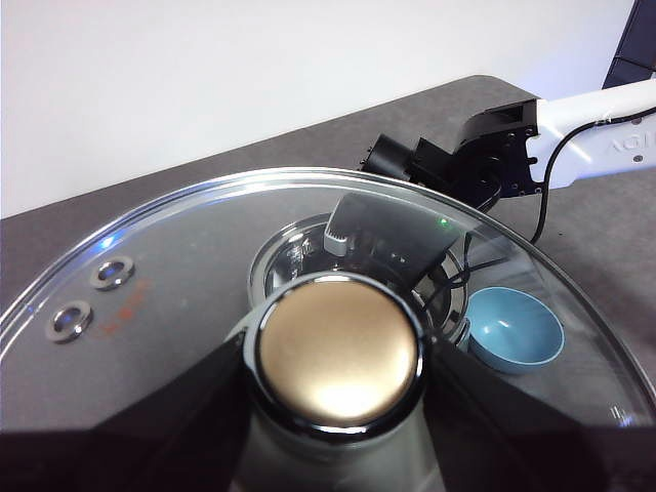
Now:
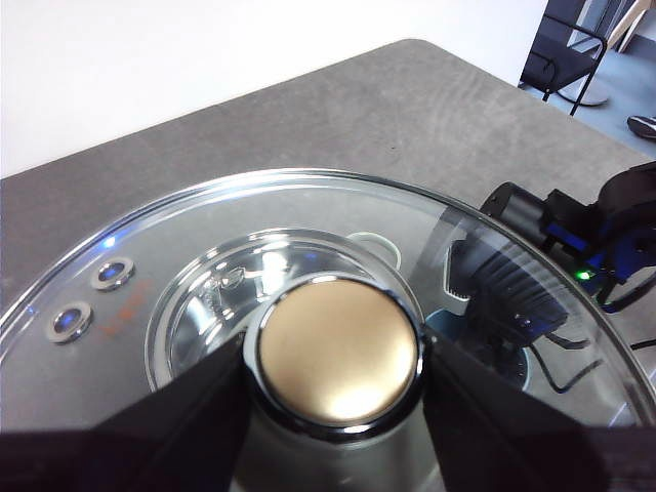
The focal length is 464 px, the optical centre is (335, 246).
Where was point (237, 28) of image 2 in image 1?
[325, 64]
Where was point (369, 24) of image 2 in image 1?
[440, 61]
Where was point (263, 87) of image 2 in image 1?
[344, 114]
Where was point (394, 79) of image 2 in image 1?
[460, 108]
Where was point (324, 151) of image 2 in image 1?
hidden
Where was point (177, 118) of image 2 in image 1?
[271, 138]
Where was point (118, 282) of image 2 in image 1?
moved
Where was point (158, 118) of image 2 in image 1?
[256, 137]
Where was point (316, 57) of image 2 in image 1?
[391, 90]
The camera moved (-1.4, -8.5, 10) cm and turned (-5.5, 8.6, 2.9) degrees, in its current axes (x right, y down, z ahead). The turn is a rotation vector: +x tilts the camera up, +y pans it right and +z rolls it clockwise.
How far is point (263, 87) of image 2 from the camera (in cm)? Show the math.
In image 1: (344, 114)
Lens distortion: small
Without the rotation = (344, 114) rotated by (5.5, -8.6, -2.9) degrees = (265, 64)
Disparity in y = 64 - 87 = -23 px
Pixels from centre = 64 - 246 = -182 px
Depth = (focal length * move down - pixels from centre * move ahead) / disparity = (464 * (-8.5) - (-182) * 10) / (-23) = (-3944 - (-1820)) / (-23) = -2124 / (-23) = 92.3 cm
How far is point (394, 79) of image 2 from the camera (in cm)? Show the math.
In image 1: (460, 108)
Lens distortion: small
Without the rotation = (460, 108) rotated by (5.5, -8.6, -2.9) degrees = (382, 58)
Disparity in y = 58 - 79 = -21 px
Pixels from centre = 58 - 246 = -188 px
Depth = (focal length * move down - pixels from centre * move ahead) / disparity = (464 * (-8.5) - (-188) * 10) / (-21) = (-3944 - (-1880)) / (-21) = -2064 / (-21) = 98.3 cm
